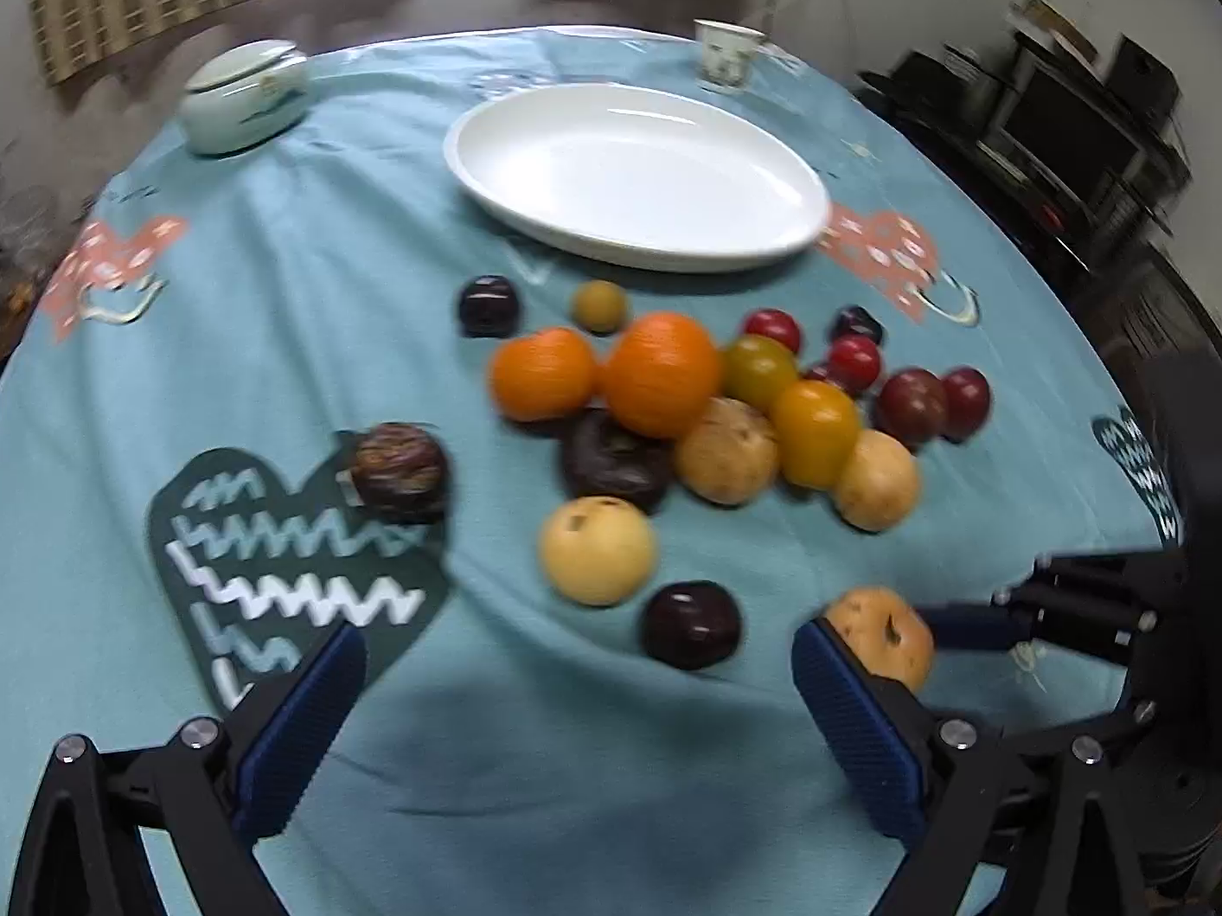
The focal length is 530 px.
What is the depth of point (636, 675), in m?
0.17
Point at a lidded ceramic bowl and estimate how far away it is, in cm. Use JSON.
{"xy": [245, 99], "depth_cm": 30.2}
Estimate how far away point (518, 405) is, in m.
0.20
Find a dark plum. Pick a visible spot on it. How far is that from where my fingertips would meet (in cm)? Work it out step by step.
Where the fingertips would meet: pixel (576, 610), depth ~ 13.1 cm
Dark plum: pixel (692, 637), depth ~ 16.4 cm
Forward = object depth - fingertip depth = 16.4 - 13.1 = 3.3 cm
Right of the fingertips ~ 3.7 cm
Down from the fingertips ~ 1.9 cm
Distance = sqrt(forward**2 + right**2 + down**2) = sqrt(3.3**2 + 3.7**2 + 1.9**2) = 5.3 cm
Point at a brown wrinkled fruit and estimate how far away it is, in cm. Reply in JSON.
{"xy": [399, 471], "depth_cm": 18.4}
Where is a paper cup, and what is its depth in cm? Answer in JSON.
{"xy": [725, 52], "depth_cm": 41.9}
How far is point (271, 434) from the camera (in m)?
0.21
